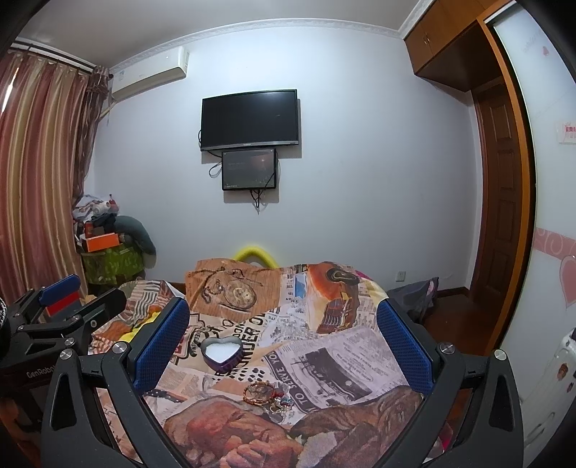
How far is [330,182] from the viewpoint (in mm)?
1556

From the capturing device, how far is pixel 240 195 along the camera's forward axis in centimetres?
161.7

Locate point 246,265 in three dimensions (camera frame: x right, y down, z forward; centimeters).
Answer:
(-15.9, 12.7, 103.0)

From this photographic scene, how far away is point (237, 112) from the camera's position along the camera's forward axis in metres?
1.417

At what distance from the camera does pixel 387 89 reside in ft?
4.458

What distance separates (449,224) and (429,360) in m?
2.069

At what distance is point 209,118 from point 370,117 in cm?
122.0

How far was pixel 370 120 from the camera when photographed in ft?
4.702

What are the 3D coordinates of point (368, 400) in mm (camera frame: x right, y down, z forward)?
(147, 274, 279)

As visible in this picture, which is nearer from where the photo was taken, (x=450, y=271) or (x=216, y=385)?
(x=216, y=385)

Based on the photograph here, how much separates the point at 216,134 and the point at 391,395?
1701 millimetres

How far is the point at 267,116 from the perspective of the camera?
1414 millimetres

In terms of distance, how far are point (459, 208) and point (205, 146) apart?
2201 mm

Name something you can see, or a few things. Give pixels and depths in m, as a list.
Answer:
- cluttered stand [108,252]: 1.301 m

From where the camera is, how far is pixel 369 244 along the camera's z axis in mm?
1634

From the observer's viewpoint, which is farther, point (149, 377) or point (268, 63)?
point (268, 63)

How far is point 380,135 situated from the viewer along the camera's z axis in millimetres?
1454

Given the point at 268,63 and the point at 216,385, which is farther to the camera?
the point at 268,63
